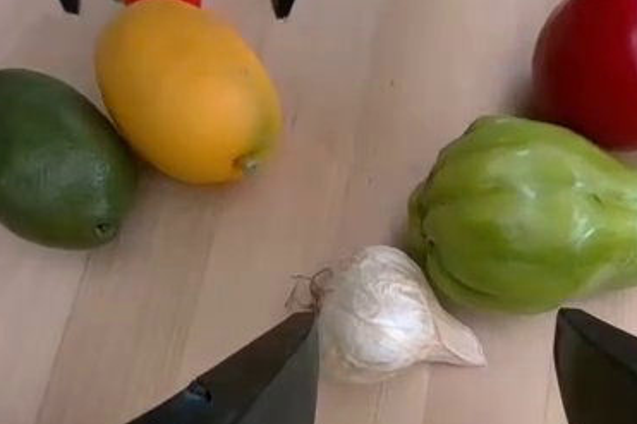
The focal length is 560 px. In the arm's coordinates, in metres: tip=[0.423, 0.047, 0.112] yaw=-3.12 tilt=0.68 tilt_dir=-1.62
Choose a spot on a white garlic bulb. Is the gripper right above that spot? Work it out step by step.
White garlic bulb: at (380, 311)
Where the gripper would land: (391, 391)
Gap right in the image ≈ -0.007 m
Gap up in the image ≈ 0.022 m
Image right, in the arm's axes = (cos(yaw), sin(yaw)) = (cos(-3.12), sin(-3.12)) = (-1.000, -0.022)
Image up, in the arm's axes = (-sin(yaw), cos(yaw)) = (0.022, -1.000)
Move = gap right × image right + gap up × image up = -0.007 × (-1.000, -0.022) + 0.022 × (0.022, -1.000) = (0.007, -0.022) m
Goal = tip + move = (0.423, 0.047) + (0.007, -0.022) = (0.430, 0.025) m
Length of the move = √(0.007² + (-0.022)²) = 0.023 m
Lined up (within 0.02 m)? 0.023 ≥ 0.02, so no
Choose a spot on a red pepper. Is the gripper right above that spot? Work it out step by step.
Red pepper: at (629, 54)
Where the gripper would land: (391, 391)
Gap right in the image ≈ 0.079 m
Gap up in the image ≈ 0.110 m
Image right, in the arm's axes = (cos(yaw), sin(yaw)) = (cos(-3.12), sin(-3.12)) = (-1.000, -0.022)
Image up, in the arm's axes = (-sin(yaw), cos(yaw)) = (0.022, -1.000)
Move = gap right × image right + gap up × image up = 0.079 × (-1.000, -0.022) + 0.110 × (0.022, -1.000) = (-0.077, -0.112) m
Goal = tip + move = (0.423, 0.047) + (-0.077, -0.112) = (0.346, -0.065) m
Length of the move = √((-0.077)² + (-0.112)²) = 0.136 m
Lined up (within 0.02 m)? 0.136 ≥ 0.02, so no
